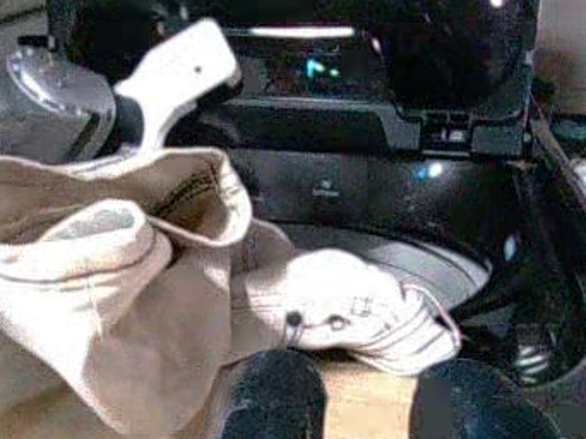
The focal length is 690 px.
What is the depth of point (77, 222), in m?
0.24
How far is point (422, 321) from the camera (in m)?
0.37
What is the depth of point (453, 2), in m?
0.61
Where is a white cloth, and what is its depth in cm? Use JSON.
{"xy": [113, 264], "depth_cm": 23.6}
